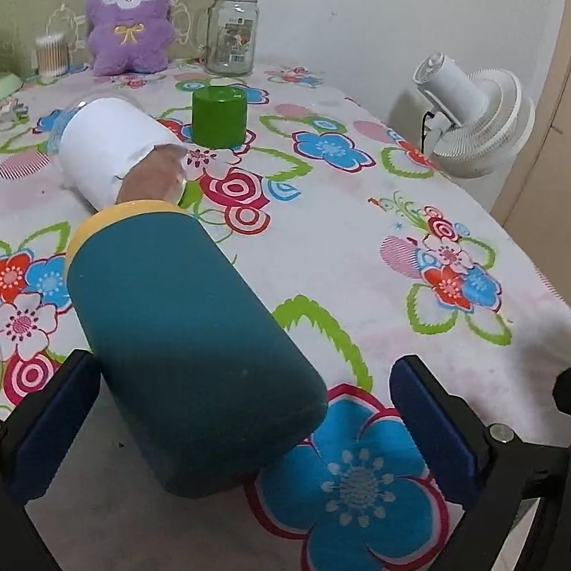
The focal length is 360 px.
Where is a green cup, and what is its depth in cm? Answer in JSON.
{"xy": [219, 109], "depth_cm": 28.7}
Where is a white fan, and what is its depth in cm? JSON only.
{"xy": [480, 125], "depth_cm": 58.1}
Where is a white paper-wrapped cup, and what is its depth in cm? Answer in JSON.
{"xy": [106, 135], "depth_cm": 18.5}
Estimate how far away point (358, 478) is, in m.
0.117
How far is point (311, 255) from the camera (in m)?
0.214
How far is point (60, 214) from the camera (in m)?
0.223
